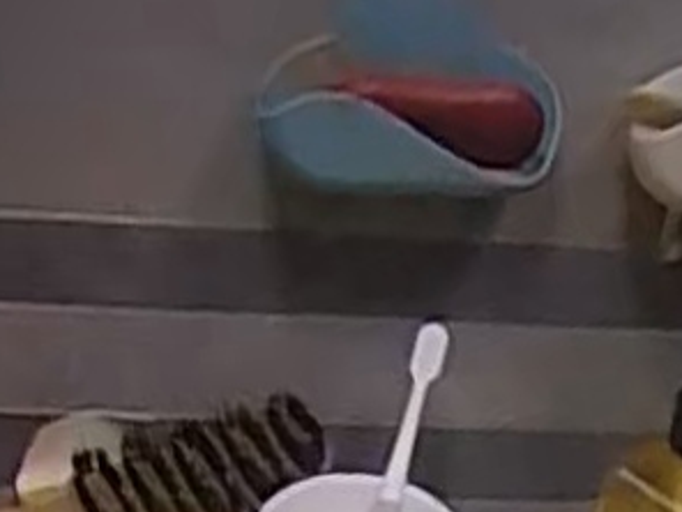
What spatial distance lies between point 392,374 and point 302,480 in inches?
2.73

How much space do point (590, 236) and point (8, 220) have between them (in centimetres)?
24.5

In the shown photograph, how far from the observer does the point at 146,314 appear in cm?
72.9

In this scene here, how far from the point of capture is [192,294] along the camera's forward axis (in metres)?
0.74

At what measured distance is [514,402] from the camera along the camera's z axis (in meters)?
0.77

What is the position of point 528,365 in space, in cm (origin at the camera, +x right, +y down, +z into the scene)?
(8.5, 4.9, 76.0)

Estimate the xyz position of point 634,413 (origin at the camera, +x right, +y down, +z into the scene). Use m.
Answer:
(0.135, 0.073, 0.772)

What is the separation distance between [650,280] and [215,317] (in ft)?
0.62

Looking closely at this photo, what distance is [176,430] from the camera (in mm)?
734

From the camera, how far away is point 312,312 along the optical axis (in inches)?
29.69

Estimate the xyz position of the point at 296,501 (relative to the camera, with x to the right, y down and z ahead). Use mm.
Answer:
(-19, 101, 696)

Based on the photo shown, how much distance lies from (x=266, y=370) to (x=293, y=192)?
92 millimetres

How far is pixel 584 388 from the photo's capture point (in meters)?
0.77

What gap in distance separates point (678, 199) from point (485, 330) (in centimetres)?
10.6

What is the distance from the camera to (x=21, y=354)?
2.385ft

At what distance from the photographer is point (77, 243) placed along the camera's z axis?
2.304ft

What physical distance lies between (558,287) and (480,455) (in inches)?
3.60

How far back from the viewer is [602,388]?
767mm
